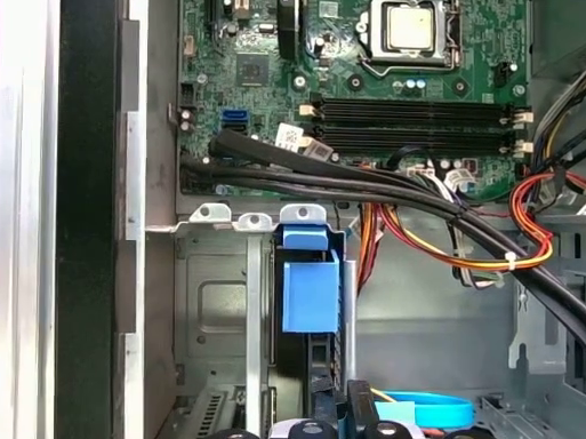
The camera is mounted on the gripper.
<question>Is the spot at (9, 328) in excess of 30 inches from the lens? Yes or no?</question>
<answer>no</answer>
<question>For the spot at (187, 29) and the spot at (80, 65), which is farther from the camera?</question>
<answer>spot at (187, 29)</answer>
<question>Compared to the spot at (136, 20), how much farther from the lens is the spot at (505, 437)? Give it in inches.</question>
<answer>4.6</answer>
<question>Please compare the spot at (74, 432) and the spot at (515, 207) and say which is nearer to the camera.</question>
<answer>spot at (74, 432)</answer>
